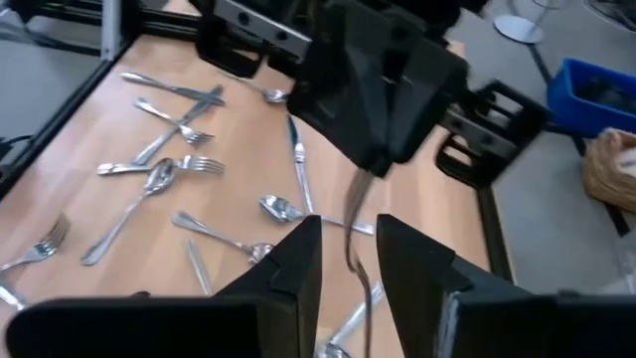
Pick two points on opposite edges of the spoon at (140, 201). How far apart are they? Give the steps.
Actual size: about 17.6 cm
Opposite edges: (90, 264), (173, 161)
Size in pixels = sqrt((173 - 90)^2 + (264 - 161)^2) = 132 px
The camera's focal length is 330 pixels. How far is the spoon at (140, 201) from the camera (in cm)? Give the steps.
Distance from the camera = focal length * actual size / size in pixels = 330 * 17.6 / 132 = 44.0 cm
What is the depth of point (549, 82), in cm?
237.4
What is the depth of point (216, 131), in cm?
57.3
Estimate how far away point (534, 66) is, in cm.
249.0
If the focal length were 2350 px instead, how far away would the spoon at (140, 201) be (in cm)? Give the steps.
Distance from the camera = focal length * actual size / size in pixels = 2350 * 17.6 / 132 = 313.3 cm
